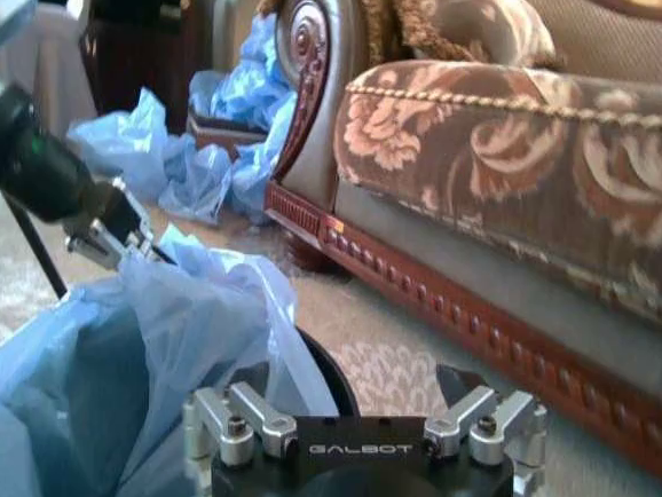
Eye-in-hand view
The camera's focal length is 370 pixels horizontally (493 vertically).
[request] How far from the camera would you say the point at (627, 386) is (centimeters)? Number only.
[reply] 56.1
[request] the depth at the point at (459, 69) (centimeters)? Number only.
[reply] 67.6
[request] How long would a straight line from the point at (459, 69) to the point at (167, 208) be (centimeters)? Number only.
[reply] 95.2
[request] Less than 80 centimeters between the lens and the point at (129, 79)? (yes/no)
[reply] no
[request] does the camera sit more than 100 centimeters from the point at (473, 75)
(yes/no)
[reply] no
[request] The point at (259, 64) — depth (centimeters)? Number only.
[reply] 154.1
